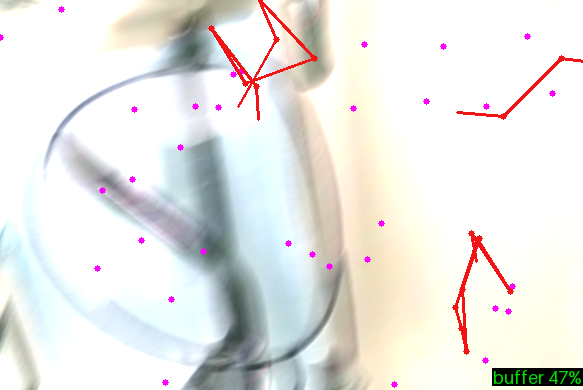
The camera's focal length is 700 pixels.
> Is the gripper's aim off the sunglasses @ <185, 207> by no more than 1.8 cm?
no
